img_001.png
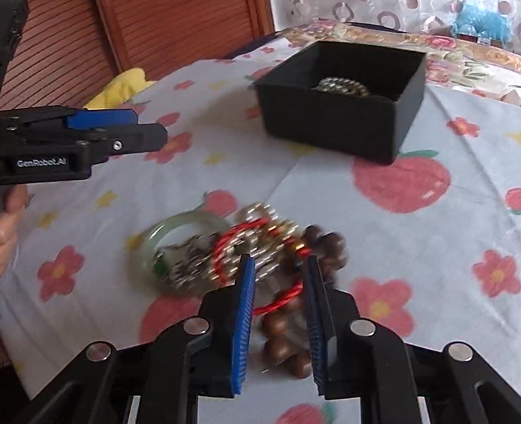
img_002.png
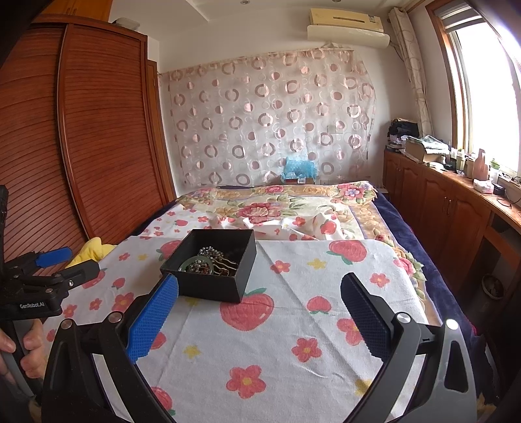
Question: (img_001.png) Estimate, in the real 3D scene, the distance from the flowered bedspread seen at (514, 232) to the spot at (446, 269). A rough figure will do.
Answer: 65 mm.

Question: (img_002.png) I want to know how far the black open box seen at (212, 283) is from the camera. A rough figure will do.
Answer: 268 mm.

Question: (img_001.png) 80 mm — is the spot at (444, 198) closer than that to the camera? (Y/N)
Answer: N.

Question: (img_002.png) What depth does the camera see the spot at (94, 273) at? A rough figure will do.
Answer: 135 mm.

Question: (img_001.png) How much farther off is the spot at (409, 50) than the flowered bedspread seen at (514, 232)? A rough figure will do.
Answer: 97 mm.

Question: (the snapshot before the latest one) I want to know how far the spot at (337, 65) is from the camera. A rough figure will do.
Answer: 328 mm.

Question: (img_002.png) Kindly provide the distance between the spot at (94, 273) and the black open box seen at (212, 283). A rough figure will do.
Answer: 165 mm.

